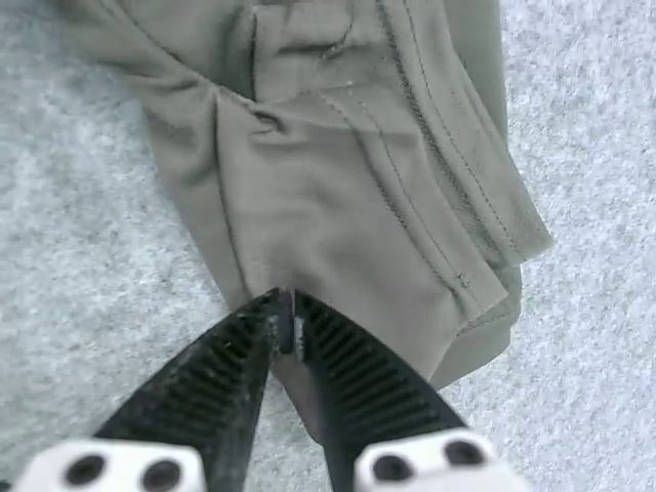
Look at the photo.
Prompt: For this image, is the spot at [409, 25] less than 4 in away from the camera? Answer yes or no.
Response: No

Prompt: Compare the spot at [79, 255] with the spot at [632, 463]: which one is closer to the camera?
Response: The spot at [79, 255]

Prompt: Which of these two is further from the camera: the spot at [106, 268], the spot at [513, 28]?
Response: The spot at [513, 28]

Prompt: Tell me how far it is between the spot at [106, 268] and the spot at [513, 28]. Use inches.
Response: 6 in

